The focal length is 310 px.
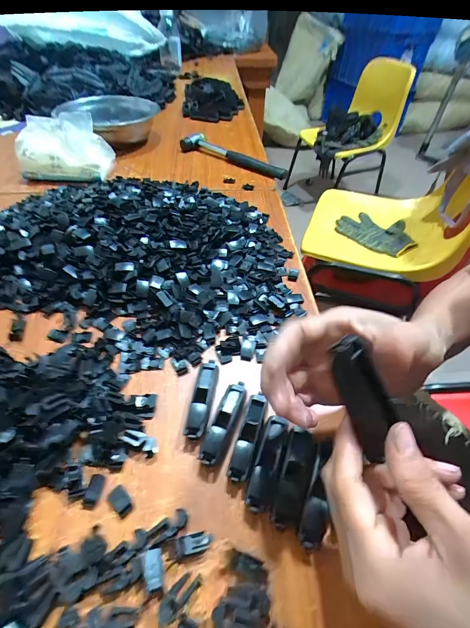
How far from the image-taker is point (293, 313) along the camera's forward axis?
1.107 feet

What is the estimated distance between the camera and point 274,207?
0.490 m

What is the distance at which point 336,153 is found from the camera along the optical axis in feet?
4.978

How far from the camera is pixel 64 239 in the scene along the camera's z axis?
1.200ft

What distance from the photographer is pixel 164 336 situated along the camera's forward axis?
1.002ft

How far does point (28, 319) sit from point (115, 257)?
10.9 centimetres

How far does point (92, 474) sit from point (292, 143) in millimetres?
2536

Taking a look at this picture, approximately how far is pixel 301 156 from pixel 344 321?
205.0cm

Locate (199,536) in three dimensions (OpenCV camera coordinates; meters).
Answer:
(-0.023, 0.143, 0.199)

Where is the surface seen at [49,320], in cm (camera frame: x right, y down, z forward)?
(-19.2, 0.7, 32.0)

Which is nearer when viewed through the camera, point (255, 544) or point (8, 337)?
point (255, 544)

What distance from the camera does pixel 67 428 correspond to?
0.758 feet

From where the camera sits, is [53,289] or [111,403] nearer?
[111,403]

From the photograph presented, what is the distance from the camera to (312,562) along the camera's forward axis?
0.643ft

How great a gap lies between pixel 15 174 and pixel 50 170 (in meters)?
0.078

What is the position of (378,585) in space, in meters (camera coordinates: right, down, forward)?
(0.058, 0.109, 0.125)

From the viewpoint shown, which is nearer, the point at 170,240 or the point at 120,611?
the point at 120,611

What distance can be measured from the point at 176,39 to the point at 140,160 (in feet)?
2.201

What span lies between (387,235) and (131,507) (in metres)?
0.840

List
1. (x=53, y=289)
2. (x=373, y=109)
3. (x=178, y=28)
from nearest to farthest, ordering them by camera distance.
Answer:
(x=53, y=289), (x=178, y=28), (x=373, y=109)

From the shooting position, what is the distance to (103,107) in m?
0.660

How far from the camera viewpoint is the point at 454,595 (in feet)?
0.386

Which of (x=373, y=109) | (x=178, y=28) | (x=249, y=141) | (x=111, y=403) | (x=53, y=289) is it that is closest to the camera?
(x=111, y=403)
